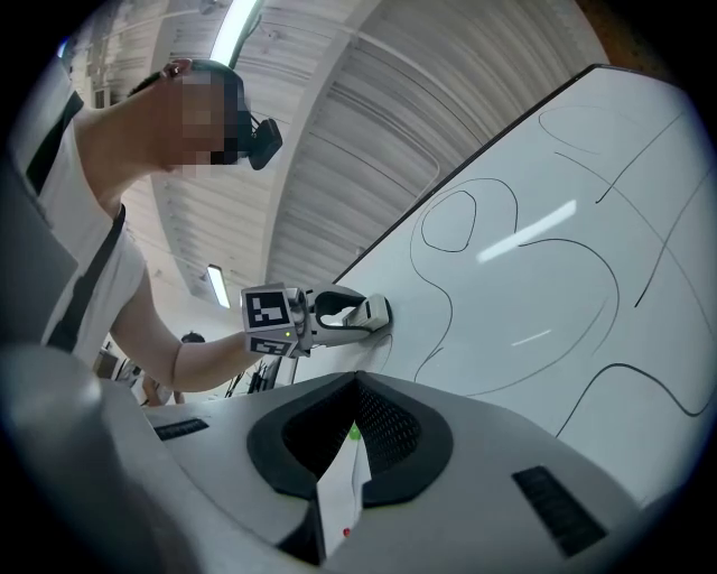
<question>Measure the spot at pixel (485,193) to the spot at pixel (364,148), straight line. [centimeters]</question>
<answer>approx 143.5 centimeters</answer>
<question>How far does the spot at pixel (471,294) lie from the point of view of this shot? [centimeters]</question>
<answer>The depth is 18.3 centimeters.</answer>
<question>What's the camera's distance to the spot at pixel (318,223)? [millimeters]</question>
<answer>Roughly 1847 millimeters from the viewpoint.</answer>
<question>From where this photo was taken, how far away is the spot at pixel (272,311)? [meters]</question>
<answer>0.203 meters or so.</answer>
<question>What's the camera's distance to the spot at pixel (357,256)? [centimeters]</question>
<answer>About 220.2 centimeters from the camera.</answer>
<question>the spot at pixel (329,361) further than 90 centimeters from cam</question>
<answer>No.</answer>
